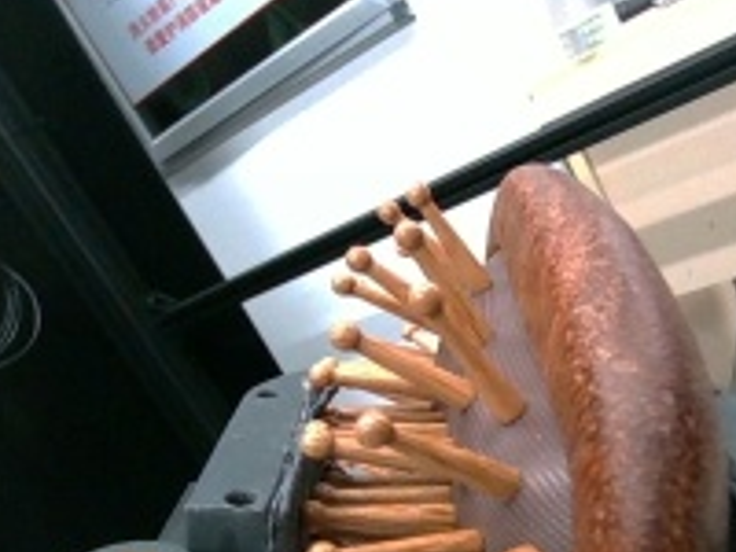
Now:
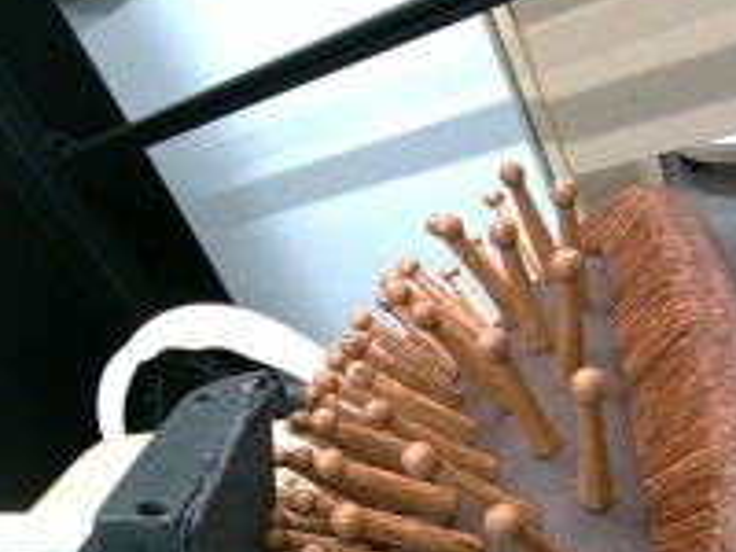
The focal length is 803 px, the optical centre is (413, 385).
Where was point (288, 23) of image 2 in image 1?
[372, 180]
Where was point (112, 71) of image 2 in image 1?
[210, 233]
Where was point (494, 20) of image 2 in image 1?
[569, 164]
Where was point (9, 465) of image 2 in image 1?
out of view
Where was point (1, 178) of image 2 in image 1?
[106, 338]
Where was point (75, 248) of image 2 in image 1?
[173, 400]
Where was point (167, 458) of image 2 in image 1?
on the gripper
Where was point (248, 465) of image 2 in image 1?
on the gripper
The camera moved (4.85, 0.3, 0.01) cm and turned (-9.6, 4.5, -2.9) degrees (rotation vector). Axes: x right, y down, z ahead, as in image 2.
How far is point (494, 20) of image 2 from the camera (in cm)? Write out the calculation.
Match in image 1: (569, 164)
Lens distortion: small
Corrected for the turn = (569, 164) rotated by (9.6, -4.5, 2.9) degrees = (527, 22)
Disparity in x = 527 - 494 = 33 px
Pixels from centre = 527 - 413 = 114 px
Depth = (focal length · move right - pixels from centre · move ahead) / disparity = (803 · 4.85 - 114 · 0.01) / 33 = (3894.55 - 1.14) / 33 = 3893.41 / 33 = 118.0 cm
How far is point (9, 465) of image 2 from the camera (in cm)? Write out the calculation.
Match in image 1: out of view, so can't triangulate
Estimated depth ≈ 140.9 cm
